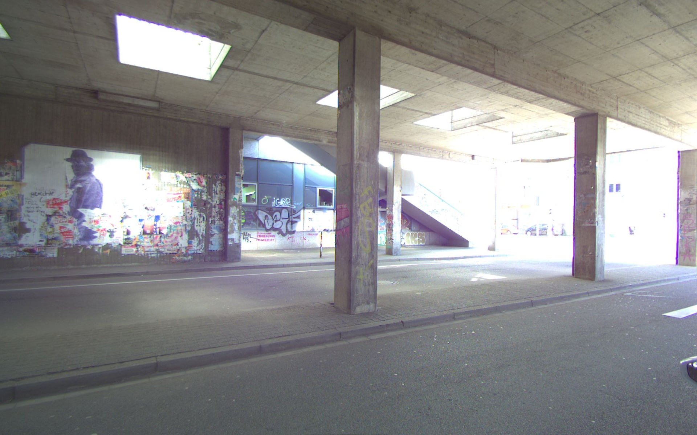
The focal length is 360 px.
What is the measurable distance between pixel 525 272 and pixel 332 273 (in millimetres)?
7196

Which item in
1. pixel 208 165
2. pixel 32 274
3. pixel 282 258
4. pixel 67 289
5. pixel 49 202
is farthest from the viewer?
pixel 282 258

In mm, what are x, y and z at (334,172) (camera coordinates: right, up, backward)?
(-253, 713, -5555)

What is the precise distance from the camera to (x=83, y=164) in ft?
33.8

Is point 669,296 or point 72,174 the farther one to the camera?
point 72,174

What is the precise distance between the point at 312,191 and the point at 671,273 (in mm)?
13754

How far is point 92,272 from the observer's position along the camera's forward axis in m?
9.39

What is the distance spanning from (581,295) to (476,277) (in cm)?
249

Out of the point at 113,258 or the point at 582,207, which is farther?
the point at 113,258

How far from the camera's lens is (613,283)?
8.31m

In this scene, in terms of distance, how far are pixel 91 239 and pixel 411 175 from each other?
626 inches

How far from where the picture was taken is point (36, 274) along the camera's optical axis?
884 centimetres

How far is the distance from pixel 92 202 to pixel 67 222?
79 centimetres

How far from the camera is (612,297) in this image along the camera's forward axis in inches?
279

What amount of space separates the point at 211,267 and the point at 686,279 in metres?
13.3

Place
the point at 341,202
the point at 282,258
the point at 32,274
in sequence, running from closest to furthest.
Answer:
the point at 341,202 → the point at 32,274 → the point at 282,258

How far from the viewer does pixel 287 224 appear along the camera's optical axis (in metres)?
17.2

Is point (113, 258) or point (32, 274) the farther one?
point (113, 258)

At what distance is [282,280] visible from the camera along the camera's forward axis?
28.6ft

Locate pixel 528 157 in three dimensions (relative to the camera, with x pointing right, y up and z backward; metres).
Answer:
(9.58, 3.28, -19.32)

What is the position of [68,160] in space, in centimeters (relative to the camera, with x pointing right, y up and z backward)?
(-800, 162, -1013)

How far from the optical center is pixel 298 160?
17.4 meters

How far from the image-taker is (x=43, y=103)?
983 centimetres
